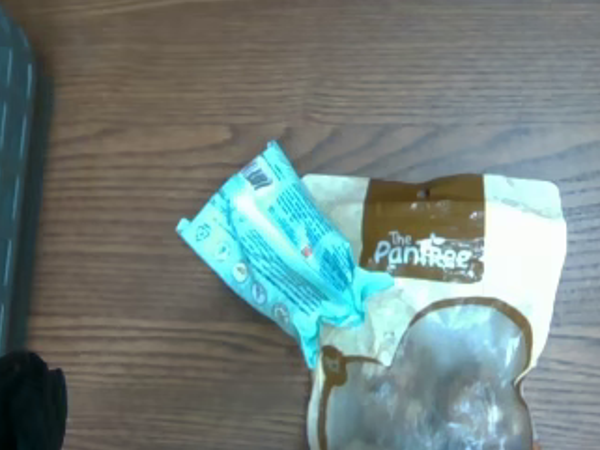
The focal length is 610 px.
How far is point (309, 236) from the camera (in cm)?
32.5
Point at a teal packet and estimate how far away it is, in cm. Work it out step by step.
Position in the image: (260, 236)
Edges: (243, 298), (328, 222)
Size in the image = √((328 - 243)² + (298 - 222)²) = 114 px
Real size ≈ 6.3 cm
Distance from the camera = focal length · real size / size in the image = 610 · 6.3 / 114 = 33.7 cm
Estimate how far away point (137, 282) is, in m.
0.376
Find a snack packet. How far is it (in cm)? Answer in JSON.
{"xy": [423, 445], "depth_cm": 30.9}
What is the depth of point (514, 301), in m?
0.331
